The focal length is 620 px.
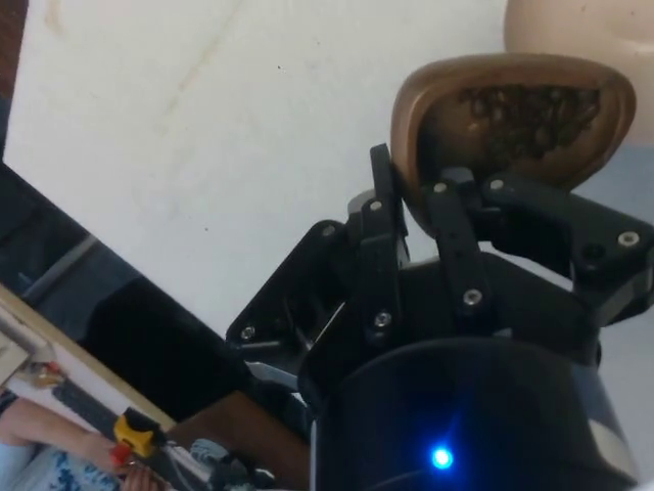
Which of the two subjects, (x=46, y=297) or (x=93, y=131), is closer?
(x=93, y=131)

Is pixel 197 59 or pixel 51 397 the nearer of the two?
pixel 197 59

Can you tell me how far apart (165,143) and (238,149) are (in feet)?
0.283

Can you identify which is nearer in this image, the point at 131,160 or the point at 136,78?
the point at 136,78

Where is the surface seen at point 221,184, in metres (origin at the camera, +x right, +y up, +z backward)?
(-0.100, 0.067, -0.577)

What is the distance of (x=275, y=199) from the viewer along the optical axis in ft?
1.815

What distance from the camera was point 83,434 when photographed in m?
1.576

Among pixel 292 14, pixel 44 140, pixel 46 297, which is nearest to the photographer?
pixel 292 14

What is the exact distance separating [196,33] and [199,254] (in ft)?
0.881

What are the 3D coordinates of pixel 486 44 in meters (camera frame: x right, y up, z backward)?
(0.092, 0.124, -0.366)

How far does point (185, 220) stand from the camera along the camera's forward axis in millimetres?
645

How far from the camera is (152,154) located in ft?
1.958

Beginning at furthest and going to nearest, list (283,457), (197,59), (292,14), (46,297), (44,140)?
(46,297)
(283,457)
(44,140)
(197,59)
(292,14)

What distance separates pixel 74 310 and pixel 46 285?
0.123 m

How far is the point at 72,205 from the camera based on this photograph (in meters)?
0.735

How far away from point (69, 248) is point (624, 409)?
60.19 inches

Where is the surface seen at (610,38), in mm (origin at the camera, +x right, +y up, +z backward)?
(143, 111, -319)

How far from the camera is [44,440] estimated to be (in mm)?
1591

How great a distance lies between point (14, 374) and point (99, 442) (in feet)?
1.005

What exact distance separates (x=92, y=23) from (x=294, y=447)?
713 mm

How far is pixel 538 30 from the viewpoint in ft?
1.044

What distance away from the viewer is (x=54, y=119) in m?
0.633

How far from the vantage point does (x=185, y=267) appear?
0.710m
